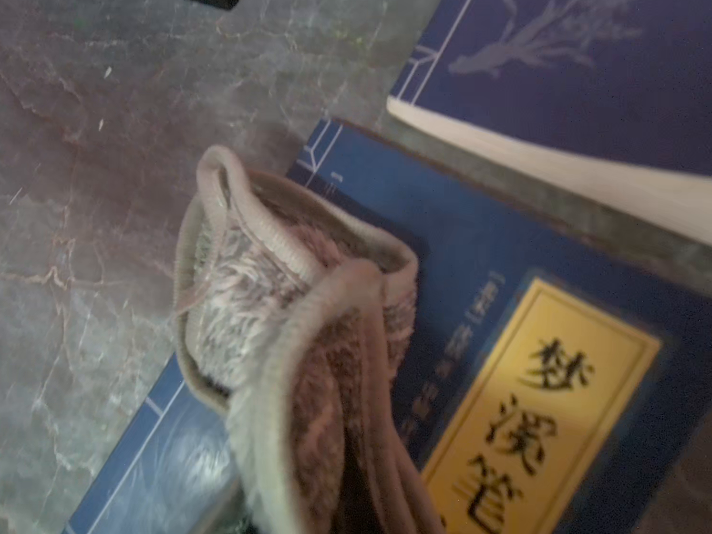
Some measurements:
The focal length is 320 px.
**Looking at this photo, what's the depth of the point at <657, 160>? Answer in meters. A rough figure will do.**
0.10

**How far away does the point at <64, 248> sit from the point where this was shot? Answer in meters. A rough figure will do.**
0.14

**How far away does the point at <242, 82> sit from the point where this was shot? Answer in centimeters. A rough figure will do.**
15

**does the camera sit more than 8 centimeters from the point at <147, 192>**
Yes

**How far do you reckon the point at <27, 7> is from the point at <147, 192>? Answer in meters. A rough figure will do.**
0.17

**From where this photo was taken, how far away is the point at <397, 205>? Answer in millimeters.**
119

